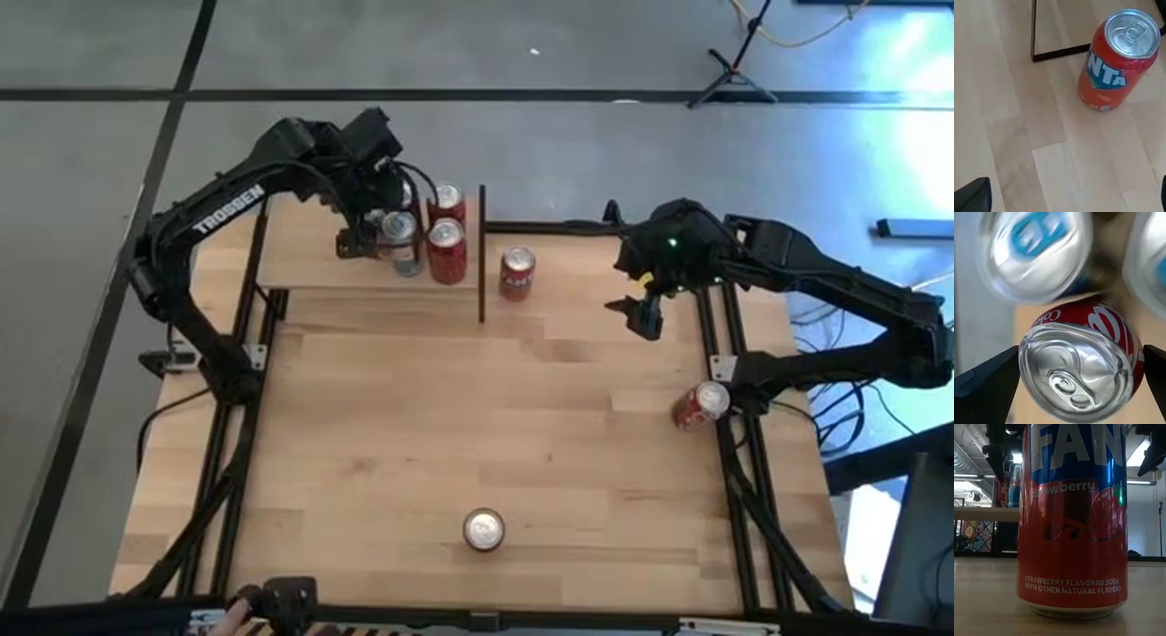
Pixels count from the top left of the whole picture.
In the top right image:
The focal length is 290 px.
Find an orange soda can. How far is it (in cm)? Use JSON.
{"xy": [1117, 59], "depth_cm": 27.0}
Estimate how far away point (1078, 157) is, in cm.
36.1
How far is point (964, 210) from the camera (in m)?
0.080
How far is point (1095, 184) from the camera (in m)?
0.353
